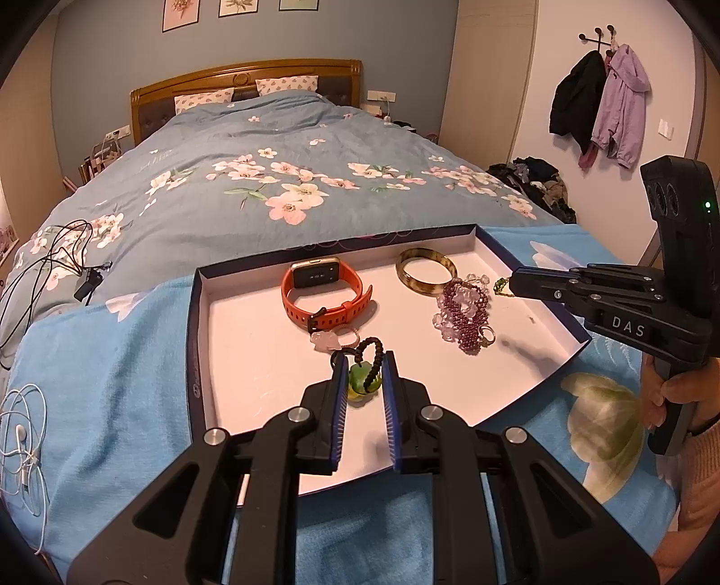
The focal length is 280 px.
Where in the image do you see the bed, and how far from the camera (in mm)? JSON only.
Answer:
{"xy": [270, 148], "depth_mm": 767}

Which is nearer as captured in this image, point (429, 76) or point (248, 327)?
point (248, 327)

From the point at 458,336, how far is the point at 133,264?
45.7cm

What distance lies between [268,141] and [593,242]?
101.0cm

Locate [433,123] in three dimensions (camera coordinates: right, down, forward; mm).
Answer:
(663, -1580, 2233)

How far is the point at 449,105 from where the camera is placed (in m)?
2.05

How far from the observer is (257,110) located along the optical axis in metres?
1.33

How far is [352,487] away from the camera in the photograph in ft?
0.42

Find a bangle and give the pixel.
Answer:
[425,269]

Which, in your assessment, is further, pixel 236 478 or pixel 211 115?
pixel 211 115

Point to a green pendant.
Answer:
(360, 383)

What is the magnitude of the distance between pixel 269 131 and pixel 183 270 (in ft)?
3.27

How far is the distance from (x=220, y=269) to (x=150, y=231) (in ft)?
1.01

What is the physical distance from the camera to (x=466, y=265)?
0.29 m

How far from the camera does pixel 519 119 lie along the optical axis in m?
1.44

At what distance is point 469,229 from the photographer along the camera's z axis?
29.9cm

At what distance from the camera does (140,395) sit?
0.14m

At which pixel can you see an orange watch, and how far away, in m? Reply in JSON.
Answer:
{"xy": [324, 292], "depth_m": 0.239}

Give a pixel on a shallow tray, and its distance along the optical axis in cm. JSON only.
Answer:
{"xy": [198, 342], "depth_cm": 16.8}

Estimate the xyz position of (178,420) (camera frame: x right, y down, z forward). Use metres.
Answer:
(-0.121, 0.086, 0.137)

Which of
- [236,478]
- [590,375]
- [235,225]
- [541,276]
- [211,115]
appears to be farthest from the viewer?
[211,115]

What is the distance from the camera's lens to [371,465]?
13.8cm
